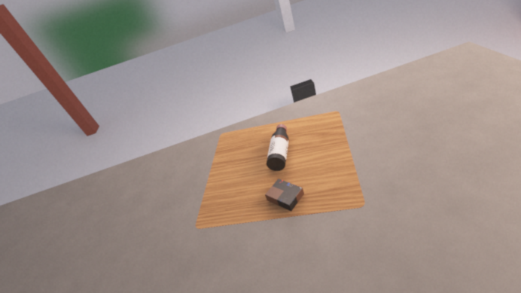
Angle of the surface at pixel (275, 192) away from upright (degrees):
90 deg
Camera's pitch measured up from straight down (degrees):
53 deg
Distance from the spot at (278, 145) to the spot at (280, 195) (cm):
14 centimeters
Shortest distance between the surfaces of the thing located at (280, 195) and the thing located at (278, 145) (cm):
5 centimeters
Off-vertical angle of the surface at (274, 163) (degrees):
0 deg
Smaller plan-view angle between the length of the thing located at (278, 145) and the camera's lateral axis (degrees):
81 deg
